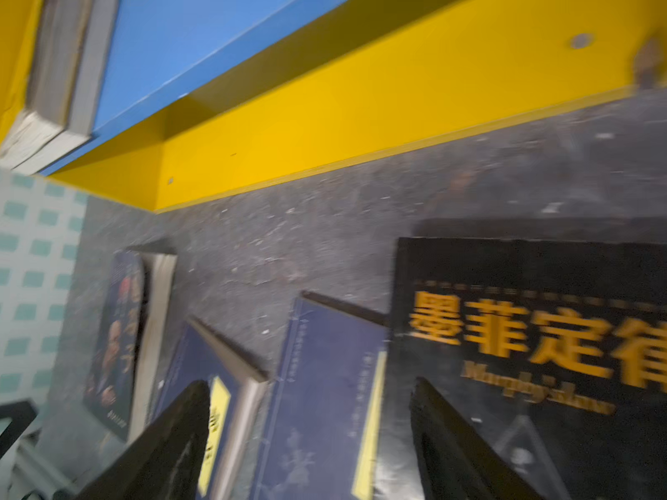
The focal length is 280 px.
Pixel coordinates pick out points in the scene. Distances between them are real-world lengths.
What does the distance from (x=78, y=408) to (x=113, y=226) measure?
0.270 metres

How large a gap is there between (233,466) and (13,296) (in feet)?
1.935

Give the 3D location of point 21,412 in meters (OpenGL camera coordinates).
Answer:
(-0.242, -0.118, -0.201)

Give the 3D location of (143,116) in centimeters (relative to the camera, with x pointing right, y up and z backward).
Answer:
(-13.6, 8.9, -18.5)

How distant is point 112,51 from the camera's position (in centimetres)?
20.8

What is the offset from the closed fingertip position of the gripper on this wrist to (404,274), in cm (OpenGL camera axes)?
(5.6, 3.2, -9.7)

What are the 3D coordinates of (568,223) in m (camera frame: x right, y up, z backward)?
(0.140, 0.015, -0.180)

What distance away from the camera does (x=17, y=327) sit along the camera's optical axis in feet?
1.609

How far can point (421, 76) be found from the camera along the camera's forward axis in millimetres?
224

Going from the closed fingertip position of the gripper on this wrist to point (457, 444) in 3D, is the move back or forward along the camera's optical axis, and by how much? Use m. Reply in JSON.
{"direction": "back", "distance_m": 0.028}

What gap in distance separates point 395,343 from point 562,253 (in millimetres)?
101

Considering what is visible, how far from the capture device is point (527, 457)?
15.1cm

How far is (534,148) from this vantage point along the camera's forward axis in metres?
0.193

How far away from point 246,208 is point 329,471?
238mm

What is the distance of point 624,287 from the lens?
0.473 ft

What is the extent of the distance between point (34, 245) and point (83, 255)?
0.440 ft

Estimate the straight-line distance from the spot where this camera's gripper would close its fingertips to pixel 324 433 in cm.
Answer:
14.2

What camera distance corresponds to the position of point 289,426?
22.5cm

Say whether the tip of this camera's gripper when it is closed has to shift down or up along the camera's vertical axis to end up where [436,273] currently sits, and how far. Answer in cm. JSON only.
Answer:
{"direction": "up", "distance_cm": 3.4}

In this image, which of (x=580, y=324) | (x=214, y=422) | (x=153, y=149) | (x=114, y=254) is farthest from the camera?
(x=114, y=254)

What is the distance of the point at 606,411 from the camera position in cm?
14.1

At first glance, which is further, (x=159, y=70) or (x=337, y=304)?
(x=337, y=304)

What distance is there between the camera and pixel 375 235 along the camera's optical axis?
0.232 metres

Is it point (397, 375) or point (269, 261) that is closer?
point (397, 375)

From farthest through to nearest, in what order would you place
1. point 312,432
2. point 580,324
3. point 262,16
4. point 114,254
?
point 114,254 → point 312,432 → point 580,324 → point 262,16

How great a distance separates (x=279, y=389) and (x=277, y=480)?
0.061 m

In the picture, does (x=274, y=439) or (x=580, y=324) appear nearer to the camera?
(x=580, y=324)
